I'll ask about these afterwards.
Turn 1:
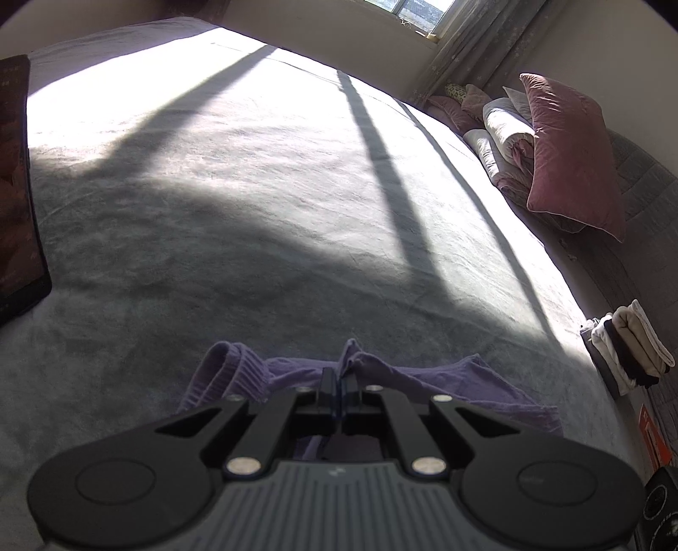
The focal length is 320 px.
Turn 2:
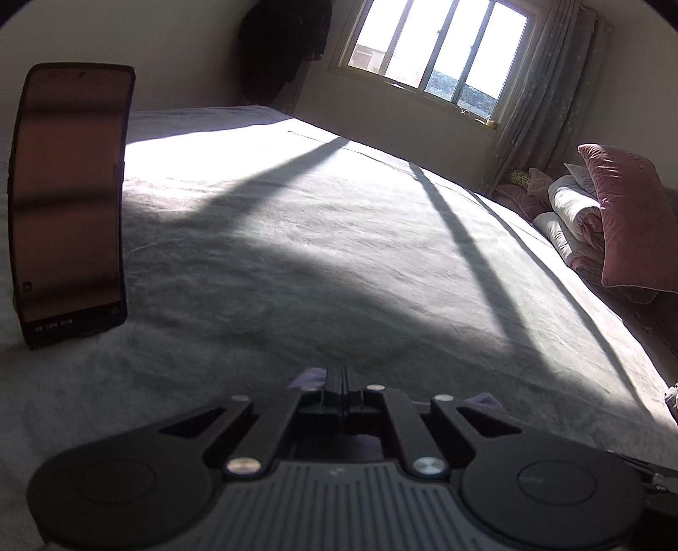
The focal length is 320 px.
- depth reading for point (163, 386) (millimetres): 141
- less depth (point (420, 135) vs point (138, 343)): point (138, 343)
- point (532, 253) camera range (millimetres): 789
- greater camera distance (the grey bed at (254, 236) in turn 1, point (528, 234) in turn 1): point (528, 234) in turn 1
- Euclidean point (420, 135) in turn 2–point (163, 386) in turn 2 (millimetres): 2560
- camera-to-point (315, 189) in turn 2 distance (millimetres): 494
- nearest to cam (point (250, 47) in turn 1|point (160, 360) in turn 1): point (160, 360) in turn 1
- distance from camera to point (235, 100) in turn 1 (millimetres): 453
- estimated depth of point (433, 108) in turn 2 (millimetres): 2080
